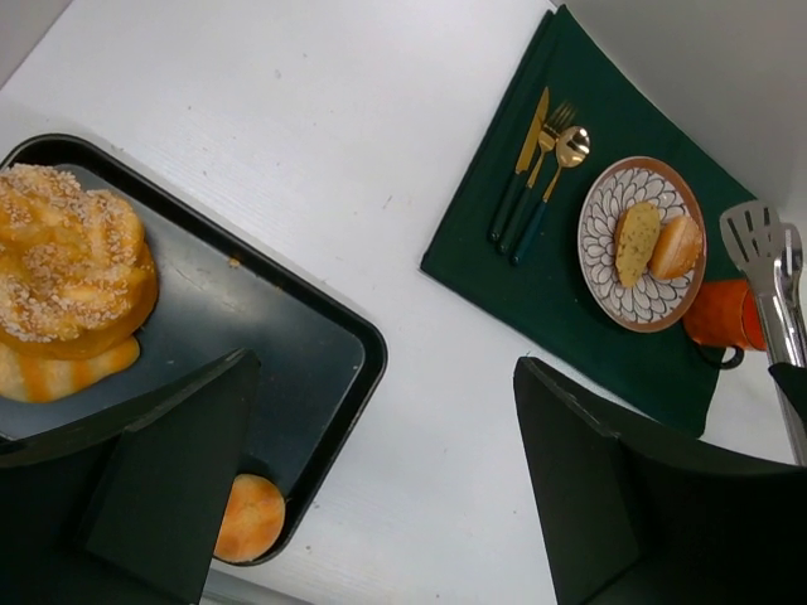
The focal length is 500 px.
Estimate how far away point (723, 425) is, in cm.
68.9
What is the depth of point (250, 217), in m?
0.444
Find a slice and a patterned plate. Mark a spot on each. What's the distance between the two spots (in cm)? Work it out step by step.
Slice: at (639, 223), depth ~ 57.6 cm
Patterned plate: at (651, 305), depth ~ 60.6 cm
Offset in the image plane ~ 10.0 cm
Depth offset = 60.6 - 57.6 = 3.0 cm
Straight-line distance = sqrt(offset in the image plane**2 + depth offset**2) = sqrt(10.0**2 + 3.0**2) = 10.4 cm
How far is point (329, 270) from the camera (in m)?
0.473
